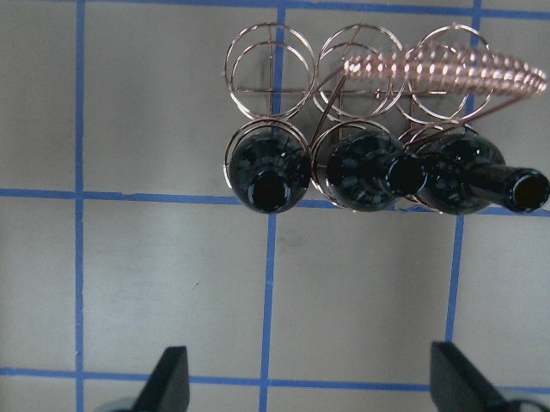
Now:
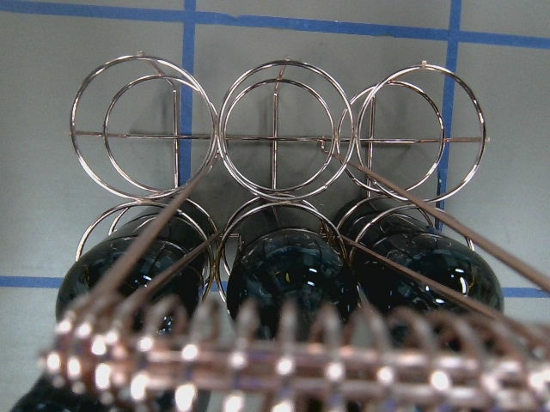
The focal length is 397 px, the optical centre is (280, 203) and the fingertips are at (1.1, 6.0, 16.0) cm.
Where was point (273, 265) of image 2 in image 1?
[356, 147]
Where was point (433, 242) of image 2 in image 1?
[461, 134]
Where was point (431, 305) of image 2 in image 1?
[459, 168]
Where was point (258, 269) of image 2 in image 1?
[346, 152]
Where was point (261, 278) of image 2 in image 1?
[350, 154]
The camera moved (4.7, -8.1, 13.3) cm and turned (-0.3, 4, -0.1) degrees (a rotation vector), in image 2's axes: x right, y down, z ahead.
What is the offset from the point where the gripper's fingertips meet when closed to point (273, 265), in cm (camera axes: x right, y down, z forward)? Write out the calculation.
Match in image 1: (356, 147)
Lens distortion: small
With the camera's turn undone = (356, 147) rotated by (0.3, -4, 0.1) degrees = (328, 146)
Parallax in y = 146 - 265 = -119 px
Pixels from centre = 146 - 203 = -57 px
Depth = (focal length · move down - pixels from centre · move ahead) / parallax = (397 · (-8.1) - (-57) · 13.3) / (-119) = (-3215.7 - (-758.1)) / (-119) = -2457.6 / (-119) = 20.7 cm
Right of the camera = (x - centre x) · depth / focal length = (273 - 280) · 20.7 / 397 = -0.4 cm
Down from the camera = (y - centre y) · depth / focal length = (265 - 203) · 20.7 / 397 = 3.2 cm
Offset = (right, down, depth) - fingertips = (-0.4, 3.2, 20.7) - (1.1, 6.0, 16.0) = (-1.5, -2.8, 4.7) cm
Between the fingers? no
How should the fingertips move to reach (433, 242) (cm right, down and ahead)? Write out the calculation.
Match in image 1: (461, 134)
Lens distortion: small
With the camera's turn undone = (461, 134) rotated by (0.3, -4, 0.1) degrees = (429, 134)
Parallax in y = 134 - 242 = -108 px
Pixels from centre = 134 - 203 = -69 px
Depth = (focal length · move down - pixels from centre · move ahead) / parallax = (397 · (-8.1) - (-69) · 13.3) / (-108) = (-3215.7 - (-917.7)) / (-108) = -2298 / (-108) = 21.3 cm
Right of the camera = (x - centre x) · depth / focal length = (433 - 280) · 21.3 / 397 = 8.2 cm
Down from the camera = (y - centre y) · depth / focal length = (242 - 203) · 21.3 / 397 = 2.1 cm
Offset = (right, down, depth) - fingertips = (8.2, 2.1, 21.3) - (1.1, 6.0, 16.0) = (7.1, -3.9, 5.3) cm
Between the fingers? no
